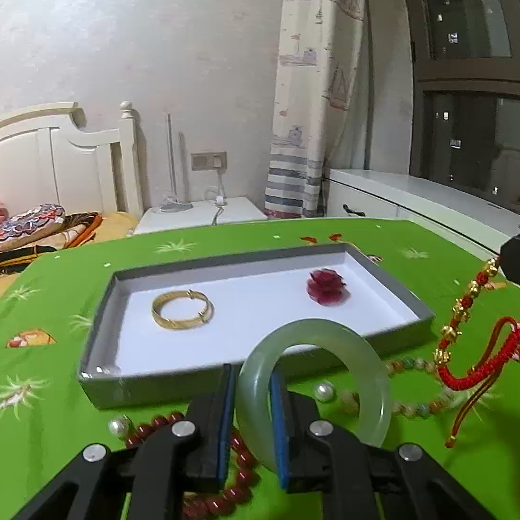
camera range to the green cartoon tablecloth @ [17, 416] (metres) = 0.17
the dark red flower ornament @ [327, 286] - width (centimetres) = 4
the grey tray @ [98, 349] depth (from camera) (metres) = 0.22
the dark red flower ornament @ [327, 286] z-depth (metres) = 0.30
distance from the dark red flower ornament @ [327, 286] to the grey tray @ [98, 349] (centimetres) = 23
